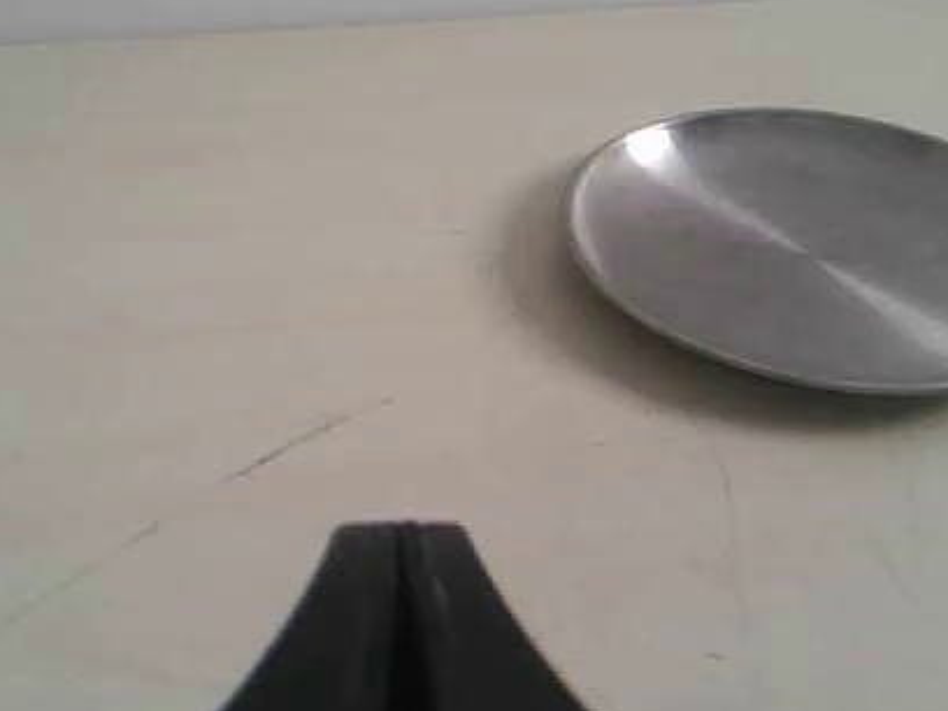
(1) please estimate depth for the plate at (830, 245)
Solution: 18.4 inches
(2) For alignment with the plate, would you move the gripper left or right?
Solution: Right
